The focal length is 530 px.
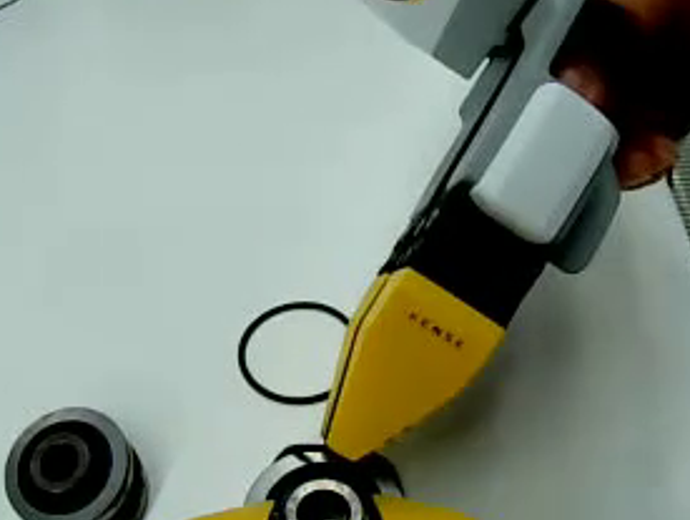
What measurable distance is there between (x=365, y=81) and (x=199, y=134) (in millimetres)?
120

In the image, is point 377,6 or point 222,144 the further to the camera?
point 222,144

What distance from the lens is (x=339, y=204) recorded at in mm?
245

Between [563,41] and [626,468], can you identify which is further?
[626,468]

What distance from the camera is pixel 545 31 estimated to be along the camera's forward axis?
110 mm

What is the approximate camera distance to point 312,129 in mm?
299

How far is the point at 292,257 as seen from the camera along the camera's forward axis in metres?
0.219

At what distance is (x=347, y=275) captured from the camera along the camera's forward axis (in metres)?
0.211

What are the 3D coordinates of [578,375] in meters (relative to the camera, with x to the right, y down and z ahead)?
(0.082, 0.040, 0.172)

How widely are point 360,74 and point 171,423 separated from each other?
10.96 inches

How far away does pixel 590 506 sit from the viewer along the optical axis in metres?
0.136

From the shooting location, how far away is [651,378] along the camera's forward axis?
0.168 metres

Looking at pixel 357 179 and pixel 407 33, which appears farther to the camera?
pixel 357 179

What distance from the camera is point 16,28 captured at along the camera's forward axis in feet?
1.892

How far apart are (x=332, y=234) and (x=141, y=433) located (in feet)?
0.377

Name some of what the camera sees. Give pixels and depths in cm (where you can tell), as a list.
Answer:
- loose rubber ring (297, 355)
- small metal wheel (324, 516): 12.9 cm

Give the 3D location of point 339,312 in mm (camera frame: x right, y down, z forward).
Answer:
(-2, 19, 195)

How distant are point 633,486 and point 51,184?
0.311m
